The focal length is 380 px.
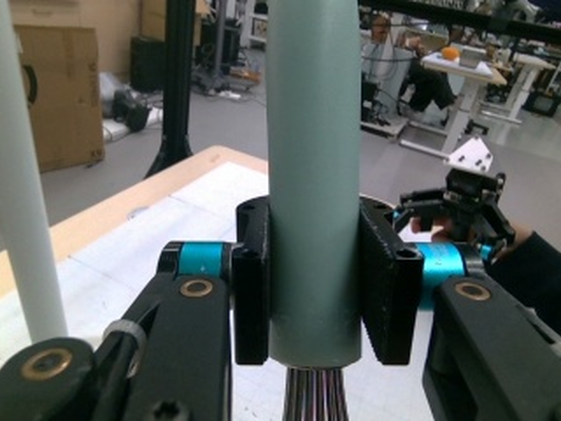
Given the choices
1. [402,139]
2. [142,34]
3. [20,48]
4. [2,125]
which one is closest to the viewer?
[2,125]

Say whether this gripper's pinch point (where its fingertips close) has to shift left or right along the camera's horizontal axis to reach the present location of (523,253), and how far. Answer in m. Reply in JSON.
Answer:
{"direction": "right", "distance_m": 0.325}

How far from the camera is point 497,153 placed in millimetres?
3931

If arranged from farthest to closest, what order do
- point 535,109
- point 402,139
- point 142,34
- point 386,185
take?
point 535,109, point 402,139, point 142,34, point 386,185

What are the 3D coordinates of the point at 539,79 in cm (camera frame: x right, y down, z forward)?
(371.2, -187.8, 548.4)

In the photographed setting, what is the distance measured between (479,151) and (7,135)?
52.7cm

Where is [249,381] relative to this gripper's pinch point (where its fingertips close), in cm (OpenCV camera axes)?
(-3.8, 16.1, 25.8)

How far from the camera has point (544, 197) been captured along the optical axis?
3.040 metres

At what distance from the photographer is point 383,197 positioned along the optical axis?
96.45 inches

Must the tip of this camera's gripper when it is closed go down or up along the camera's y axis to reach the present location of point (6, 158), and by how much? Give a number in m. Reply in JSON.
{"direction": "up", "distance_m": 0.028}

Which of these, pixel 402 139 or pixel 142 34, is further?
pixel 402 139

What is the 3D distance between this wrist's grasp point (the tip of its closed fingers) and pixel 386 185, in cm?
263.3

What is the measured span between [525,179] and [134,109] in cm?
323.0

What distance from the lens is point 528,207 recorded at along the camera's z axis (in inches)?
109.52

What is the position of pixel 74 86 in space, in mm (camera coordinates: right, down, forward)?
(-984, -591, 1777)

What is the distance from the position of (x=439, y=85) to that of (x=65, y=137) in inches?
131.88

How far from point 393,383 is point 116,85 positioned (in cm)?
272.5

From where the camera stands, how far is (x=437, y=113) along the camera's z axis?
412.8 centimetres

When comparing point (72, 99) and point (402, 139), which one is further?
point (402, 139)

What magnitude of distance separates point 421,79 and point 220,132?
2.123 m

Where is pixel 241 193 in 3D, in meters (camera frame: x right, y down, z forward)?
(-0.073, -0.031, 0.696)

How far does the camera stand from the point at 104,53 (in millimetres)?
2964

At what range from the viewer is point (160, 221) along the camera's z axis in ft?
1.883

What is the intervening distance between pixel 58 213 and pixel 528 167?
395.0 centimetres

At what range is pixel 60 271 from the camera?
17.66 inches

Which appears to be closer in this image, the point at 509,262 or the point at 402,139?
the point at 509,262

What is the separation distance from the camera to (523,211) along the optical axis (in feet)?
8.850
